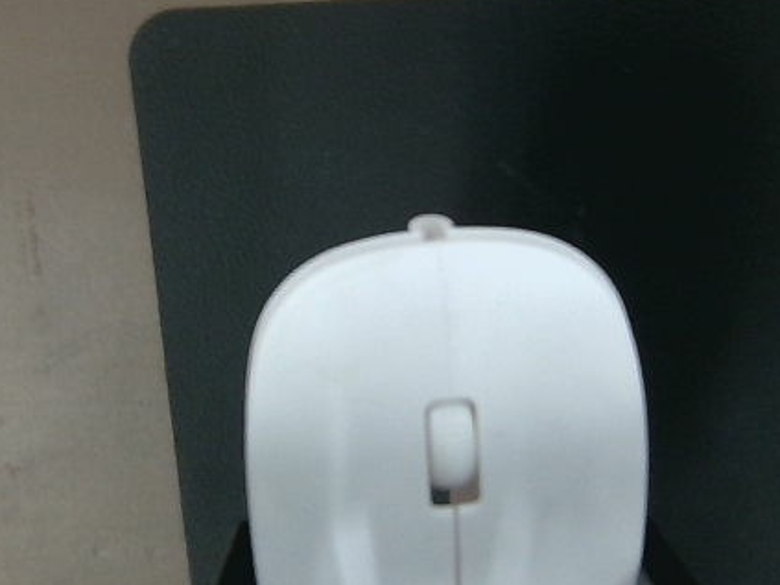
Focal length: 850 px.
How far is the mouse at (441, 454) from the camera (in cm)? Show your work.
True size ≈ 6.3 cm
Endpoints: (246, 454), (646, 454)
Size in pixels = 646 − 246 = 400 px
Distance = focal length × true size / size in pixels = 850 × 6.3 / 400 = 13.4 cm
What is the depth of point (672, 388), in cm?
21.1
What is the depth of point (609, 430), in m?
0.13
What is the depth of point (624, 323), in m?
0.13
